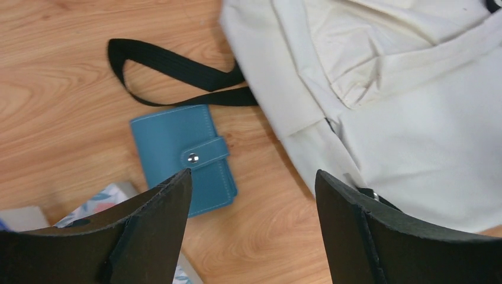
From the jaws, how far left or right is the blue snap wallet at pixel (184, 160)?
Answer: Should be 6.5 centimetres to the left.
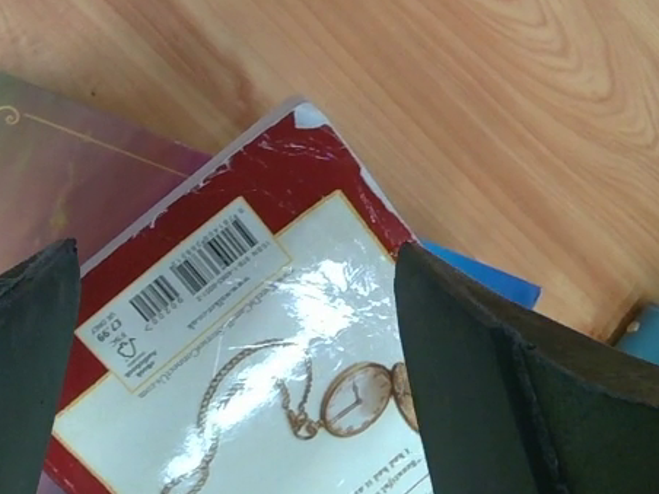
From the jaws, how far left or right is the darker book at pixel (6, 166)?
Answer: Should be 6.8 centimetres to the left.
